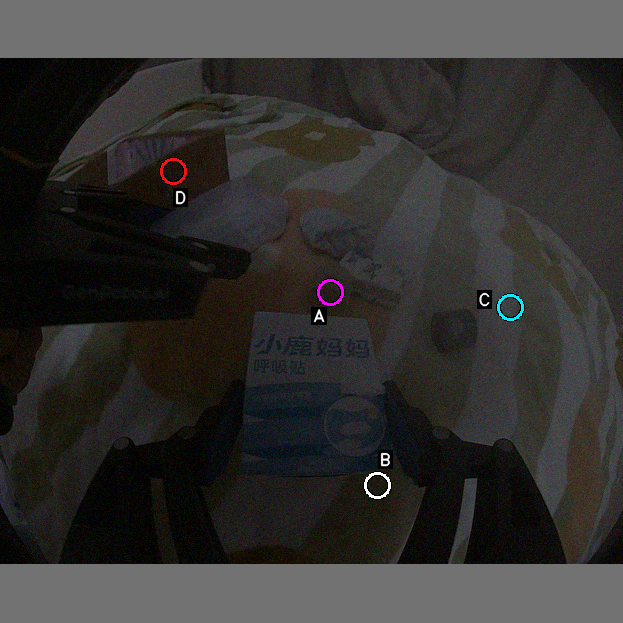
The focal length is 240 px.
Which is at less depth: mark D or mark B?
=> mark B
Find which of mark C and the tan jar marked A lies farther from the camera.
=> mark C
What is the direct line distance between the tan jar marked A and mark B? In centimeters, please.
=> ~14.4 cm
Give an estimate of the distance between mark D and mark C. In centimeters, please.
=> ~39.7 cm
